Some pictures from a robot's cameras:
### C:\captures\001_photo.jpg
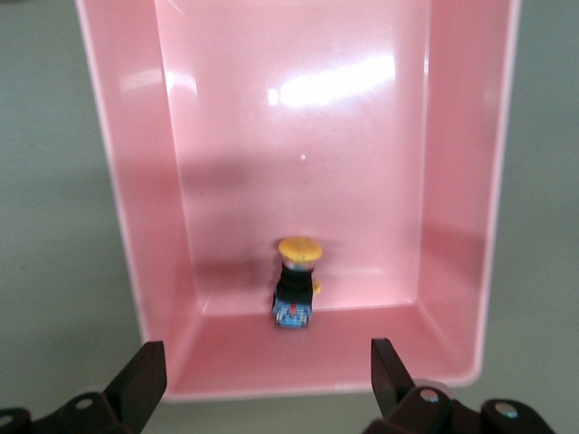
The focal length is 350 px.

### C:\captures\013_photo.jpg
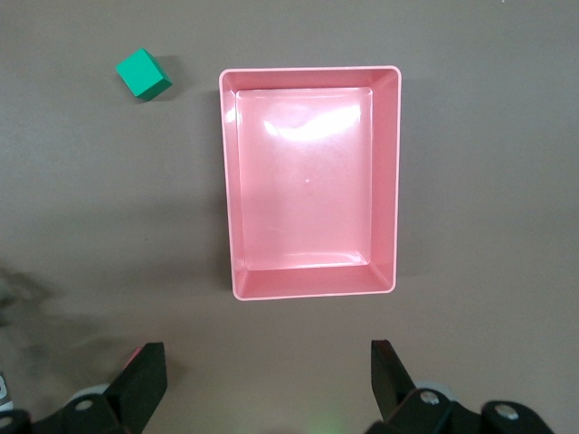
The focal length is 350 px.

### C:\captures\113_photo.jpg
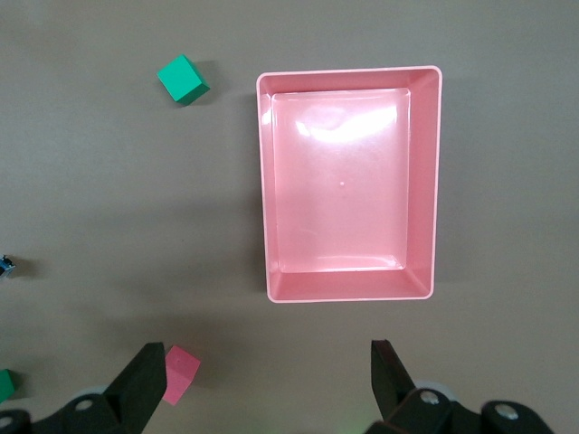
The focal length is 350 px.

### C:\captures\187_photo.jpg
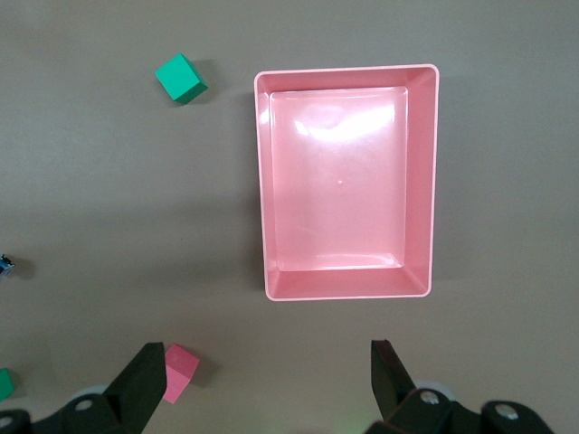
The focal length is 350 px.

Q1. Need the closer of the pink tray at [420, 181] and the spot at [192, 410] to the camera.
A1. pink tray at [420, 181]

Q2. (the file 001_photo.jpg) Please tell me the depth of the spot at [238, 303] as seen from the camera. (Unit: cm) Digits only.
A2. 34.8

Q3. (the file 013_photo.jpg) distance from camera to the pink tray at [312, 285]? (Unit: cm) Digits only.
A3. 54.7

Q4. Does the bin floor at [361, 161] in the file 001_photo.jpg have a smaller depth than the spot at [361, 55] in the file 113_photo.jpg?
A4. yes

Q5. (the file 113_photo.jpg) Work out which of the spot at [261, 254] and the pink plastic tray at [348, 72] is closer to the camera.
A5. pink plastic tray at [348, 72]

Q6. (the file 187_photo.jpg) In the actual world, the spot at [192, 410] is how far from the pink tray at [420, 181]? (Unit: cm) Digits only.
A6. 59.4

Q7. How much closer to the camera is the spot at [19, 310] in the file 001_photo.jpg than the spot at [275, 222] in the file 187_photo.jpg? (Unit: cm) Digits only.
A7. 24.7

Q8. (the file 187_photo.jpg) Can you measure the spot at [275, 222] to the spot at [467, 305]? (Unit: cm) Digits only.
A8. 36.8

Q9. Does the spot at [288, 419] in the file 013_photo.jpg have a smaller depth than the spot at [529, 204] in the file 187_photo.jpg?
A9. no

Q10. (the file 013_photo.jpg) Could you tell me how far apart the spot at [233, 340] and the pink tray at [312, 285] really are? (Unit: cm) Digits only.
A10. 20.1

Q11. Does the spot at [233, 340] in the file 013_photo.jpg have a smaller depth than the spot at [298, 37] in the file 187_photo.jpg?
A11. no

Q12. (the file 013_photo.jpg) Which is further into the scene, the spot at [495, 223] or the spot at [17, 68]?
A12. spot at [495, 223]

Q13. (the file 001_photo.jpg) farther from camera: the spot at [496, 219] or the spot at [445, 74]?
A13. spot at [496, 219]

